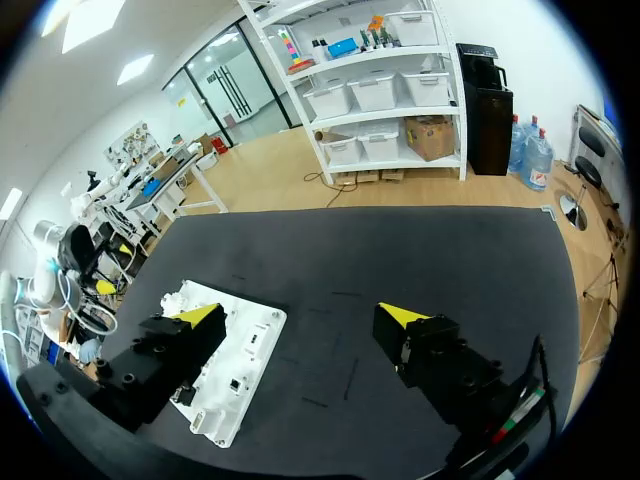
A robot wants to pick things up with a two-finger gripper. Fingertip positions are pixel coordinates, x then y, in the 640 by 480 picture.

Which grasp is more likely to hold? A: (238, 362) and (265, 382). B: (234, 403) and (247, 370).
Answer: B

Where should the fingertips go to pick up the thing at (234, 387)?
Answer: [[232, 392], [251, 381]]

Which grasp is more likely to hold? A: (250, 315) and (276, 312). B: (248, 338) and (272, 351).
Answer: B

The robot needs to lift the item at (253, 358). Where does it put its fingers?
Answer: [[240, 360], [277, 321]]

